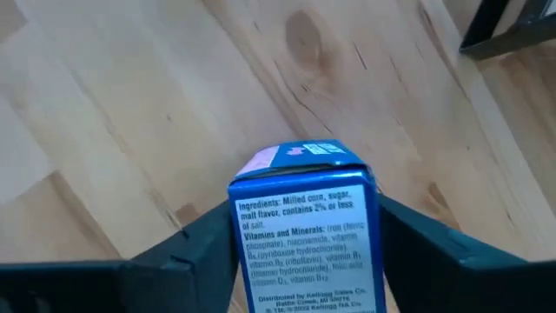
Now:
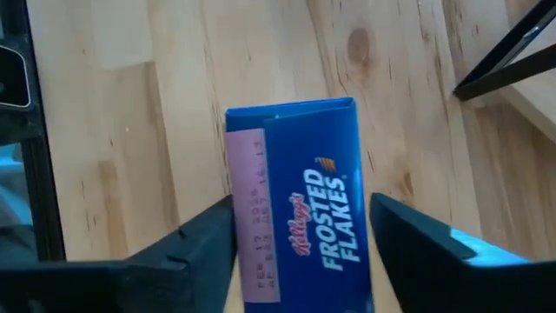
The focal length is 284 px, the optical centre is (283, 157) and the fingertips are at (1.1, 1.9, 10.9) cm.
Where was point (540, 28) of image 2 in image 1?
out of view
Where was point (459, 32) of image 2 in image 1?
out of view
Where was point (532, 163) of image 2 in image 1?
out of view
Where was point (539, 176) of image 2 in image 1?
out of view
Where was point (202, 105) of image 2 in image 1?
[137, 193]
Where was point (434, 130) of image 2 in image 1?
[451, 114]
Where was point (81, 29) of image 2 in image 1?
out of view
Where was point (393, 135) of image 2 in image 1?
[396, 141]
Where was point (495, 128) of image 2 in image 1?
[538, 77]
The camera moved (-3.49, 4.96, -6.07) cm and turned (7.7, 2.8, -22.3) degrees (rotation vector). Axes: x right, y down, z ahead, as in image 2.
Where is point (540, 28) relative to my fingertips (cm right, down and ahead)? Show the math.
Same point in image 1: out of view, so can't triangulate
Estimated depth ≈ 16.2 cm
Right of the camera ≈ 14.9 cm
Down from the camera ≈ -7.5 cm
From the fingertips = (right, down, depth) - fingertips = (14.9, -7.5, 16.2) - (1.1, 1.9, 10.9) = (13.8, -9.4, 5.3) cm
Would closing now pinch that exact spot? no
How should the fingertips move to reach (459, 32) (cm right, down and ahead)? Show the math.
Same point in image 1: out of view, so can't triangulate
Estimated depth ≈ 20.6 cm
Right of the camera ≈ 12.9 cm
Down from the camera ≈ -9.2 cm
From the fingertips = (right, down, depth) - fingertips = (12.9, -9.2, 20.6) - (1.1, 1.9, 10.9) = (11.8, -11.1, 9.7) cm
Would closing now pinch that exact spot? no
